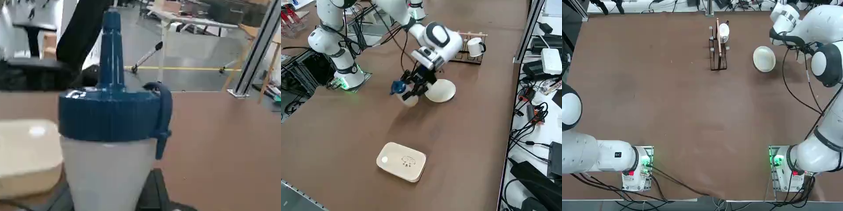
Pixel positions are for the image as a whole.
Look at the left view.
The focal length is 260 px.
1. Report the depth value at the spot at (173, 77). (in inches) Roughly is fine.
123 in
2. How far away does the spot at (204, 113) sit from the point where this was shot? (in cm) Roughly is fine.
74 cm
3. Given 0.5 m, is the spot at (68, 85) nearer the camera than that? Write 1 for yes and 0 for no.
0
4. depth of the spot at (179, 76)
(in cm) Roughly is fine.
318 cm
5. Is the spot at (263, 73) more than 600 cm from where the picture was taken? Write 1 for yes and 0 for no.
0
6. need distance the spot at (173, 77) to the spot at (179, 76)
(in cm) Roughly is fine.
10 cm
